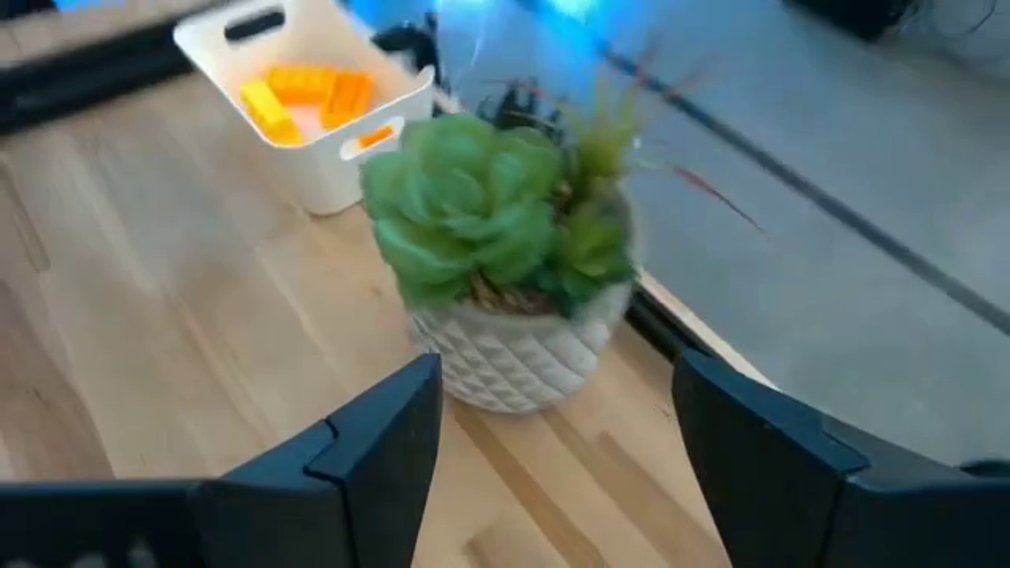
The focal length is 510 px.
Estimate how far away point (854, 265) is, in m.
1.576
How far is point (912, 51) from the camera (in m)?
2.240
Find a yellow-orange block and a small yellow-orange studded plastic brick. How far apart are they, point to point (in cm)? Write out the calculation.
Yellow-orange block: at (300, 84), depth ≈ 46.8 cm
Small yellow-orange studded plastic brick: at (269, 112), depth ≈ 42.8 cm
Offset in the image plane ≈ 4.1 cm
Depth offset = 46.8 − 42.8 = 4.0 cm
Total distance = √(offset in the image plane² + depth offset²) = √(4.1² + 4.0²) = 5.7 cm
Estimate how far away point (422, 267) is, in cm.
21.7
